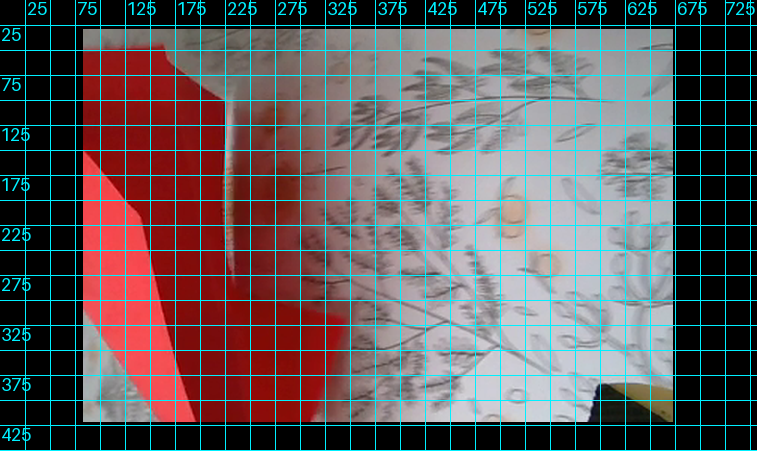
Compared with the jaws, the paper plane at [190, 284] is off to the left.
